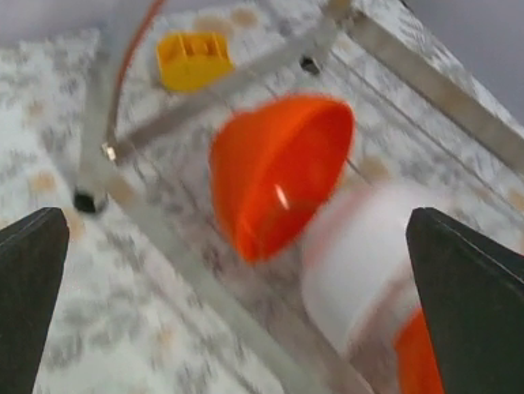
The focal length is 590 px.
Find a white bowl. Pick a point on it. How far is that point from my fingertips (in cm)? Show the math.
Where the fingertips would meet: at (240, 214), depth ≈ 14.9 cm
White bowl: at (359, 291), depth ≈ 29.6 cm
Forward = object depth - fingertip depth = 29.6 - 14.9 = 14.7 cm
Right of the fingertips ≈ 5.8 cm
Down from the fingertips ≈ 5.8 cm
Distance = sqrt(forward^2 + right^2 + down^2) = sqrt(14.7^2 + 5.8^2 + 5.8^2) = 16.8 cm
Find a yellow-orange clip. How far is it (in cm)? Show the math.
Location: (196, 64)
Opposite edges: (158, 62), (232, 62)
Apparent size = 232 - 158 = 74 px
Real size ≈ 6.1 cm
Depth = focal length * real size / apparent size = 590 * 6.1 / 74 = 48.6 cm
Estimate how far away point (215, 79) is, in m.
0.475
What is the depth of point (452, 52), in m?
0.719
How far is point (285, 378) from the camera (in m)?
0.367
